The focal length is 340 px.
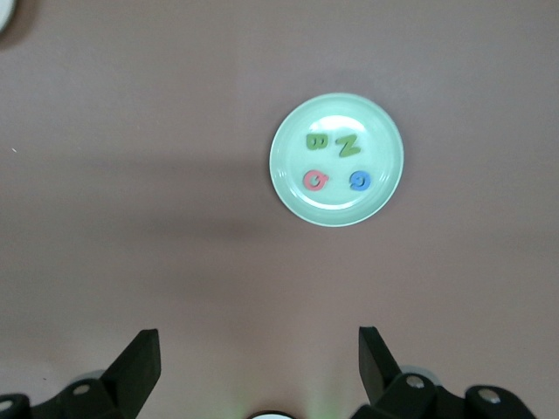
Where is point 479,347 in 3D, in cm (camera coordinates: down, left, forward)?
(24.4, -35.3, 59.6)

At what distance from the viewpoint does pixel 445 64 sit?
482mm

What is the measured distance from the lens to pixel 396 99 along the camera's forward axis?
49.9 centimetres

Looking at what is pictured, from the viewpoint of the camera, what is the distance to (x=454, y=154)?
514mm

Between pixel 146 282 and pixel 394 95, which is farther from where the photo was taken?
pixel 146 282

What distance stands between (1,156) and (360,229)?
60.2 centimetres

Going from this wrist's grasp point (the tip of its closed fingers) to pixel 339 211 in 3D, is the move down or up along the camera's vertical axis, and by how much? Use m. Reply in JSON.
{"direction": "up", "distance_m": 0.058}

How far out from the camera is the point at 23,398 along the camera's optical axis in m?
0.099

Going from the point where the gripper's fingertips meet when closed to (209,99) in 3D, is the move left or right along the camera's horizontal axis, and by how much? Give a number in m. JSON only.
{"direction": "left", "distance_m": 0.099}

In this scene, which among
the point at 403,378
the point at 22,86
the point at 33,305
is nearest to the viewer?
the point at 403,378

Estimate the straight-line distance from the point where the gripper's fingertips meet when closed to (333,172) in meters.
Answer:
0.394

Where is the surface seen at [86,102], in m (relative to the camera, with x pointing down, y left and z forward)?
(-0.169, 0.305, 0.522)

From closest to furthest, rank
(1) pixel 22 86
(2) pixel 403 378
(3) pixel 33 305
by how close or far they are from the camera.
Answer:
1. (2) pixel 403 378
2. (1) pixel 22 86
3. (3) pixel 33 305

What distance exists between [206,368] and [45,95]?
0.542 metres

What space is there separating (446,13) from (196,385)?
0.751 metres

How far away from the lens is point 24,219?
1.897 feet

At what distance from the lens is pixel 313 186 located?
53.2 cm

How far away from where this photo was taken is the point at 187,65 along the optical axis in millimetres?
501

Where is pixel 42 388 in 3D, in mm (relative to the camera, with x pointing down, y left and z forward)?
(355, 479, 671)

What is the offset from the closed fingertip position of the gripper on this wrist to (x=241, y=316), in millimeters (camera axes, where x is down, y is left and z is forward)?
(129, 61, 441)

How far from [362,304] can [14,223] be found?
0.621m

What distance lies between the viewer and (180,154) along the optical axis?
536 millimetres

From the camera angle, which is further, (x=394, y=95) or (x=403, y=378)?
(x=394, y=95)

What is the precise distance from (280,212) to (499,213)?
0.348 metres

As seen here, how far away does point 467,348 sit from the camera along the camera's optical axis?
23.54 inches

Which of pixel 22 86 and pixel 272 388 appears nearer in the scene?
pixel 22 86

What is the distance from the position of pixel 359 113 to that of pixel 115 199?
416 millimetres
